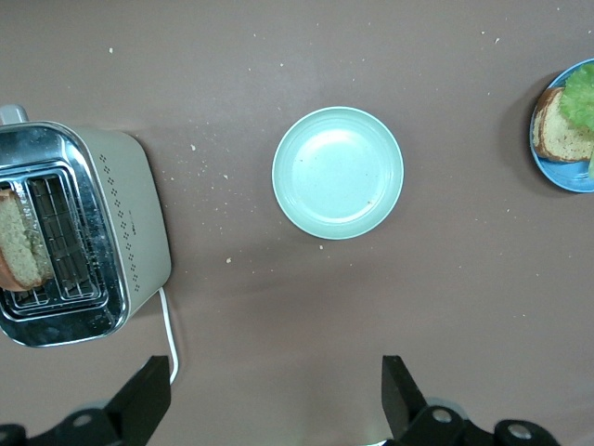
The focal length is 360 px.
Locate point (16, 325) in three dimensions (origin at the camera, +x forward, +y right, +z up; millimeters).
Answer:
(406, -323, -112)

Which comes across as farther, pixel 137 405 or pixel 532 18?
pixel 532 18

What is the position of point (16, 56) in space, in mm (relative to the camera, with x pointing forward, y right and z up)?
(520, -412, 248)

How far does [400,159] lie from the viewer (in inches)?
21.42

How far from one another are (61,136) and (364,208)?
411 mm

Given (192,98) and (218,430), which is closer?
(192,98)

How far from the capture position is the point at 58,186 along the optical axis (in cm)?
39.1

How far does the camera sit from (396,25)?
1.737ft

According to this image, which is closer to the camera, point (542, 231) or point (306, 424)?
point (542, 231)

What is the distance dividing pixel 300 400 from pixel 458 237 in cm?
39.7

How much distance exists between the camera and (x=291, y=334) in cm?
61.8

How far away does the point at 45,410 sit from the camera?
62.9 cm

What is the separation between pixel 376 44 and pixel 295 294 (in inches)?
16.13

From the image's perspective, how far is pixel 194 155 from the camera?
1.820ft

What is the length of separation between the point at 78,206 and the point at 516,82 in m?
0.629

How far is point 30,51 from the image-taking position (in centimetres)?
51.9

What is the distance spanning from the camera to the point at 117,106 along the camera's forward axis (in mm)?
537
